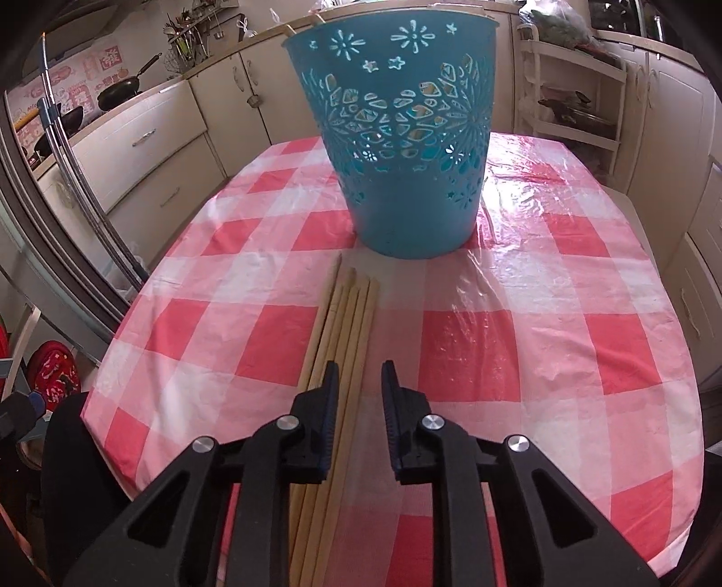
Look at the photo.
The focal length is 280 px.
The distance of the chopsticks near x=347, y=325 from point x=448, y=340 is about 6.1 centimetres.
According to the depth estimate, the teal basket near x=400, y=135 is 11.8 centimetres from the camera.
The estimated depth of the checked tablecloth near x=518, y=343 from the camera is 13.7 centimetres.
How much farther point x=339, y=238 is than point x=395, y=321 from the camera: 6.1 centimetres.
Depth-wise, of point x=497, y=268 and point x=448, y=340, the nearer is point x=448, y=340.
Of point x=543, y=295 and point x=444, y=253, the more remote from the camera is point x=444, y=253.
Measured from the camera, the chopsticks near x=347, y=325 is 16.7 centimetres away.
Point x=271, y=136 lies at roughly 112.6 centimetres from the camera.
